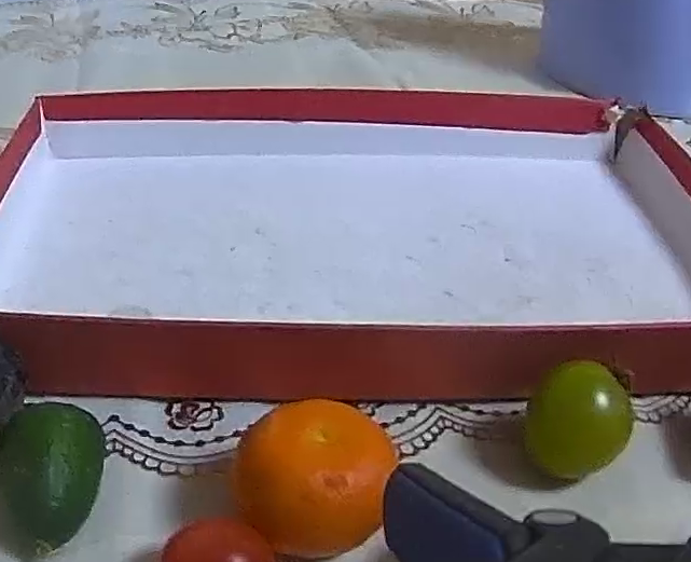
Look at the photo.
**Question:** What's the camera-distance offset of the surface at (440, 206) beyond the surface at (72, 293)?
**Answer:** ~7.9 cm

**Question:** The surface at (189, 72) farther than the surface at (203, 525) by?
**Answer:** ~31.6 cm

**Question:** Work out how far the surface at (235, 248) is from the camera's viewpoint.
**Answer:** ~32.1 cm

**Question:** So how far away from us is the surface at (211, 425) in this picture?
**Answer:** ~24.1 cm

**Question:** Quick sanity check: the surface at (29, 518) more than 30 cm out from the camera?
**Answer:** no

**Question:** Checking: how far is the surface at (189, 72) from the surface at (211, 425)?
**Answer:** ~32.0 cm

**Question:** How far are the surface at (235, 248) and the surface at (440, 206) from each other?
**Answer:** ~10.1 cm

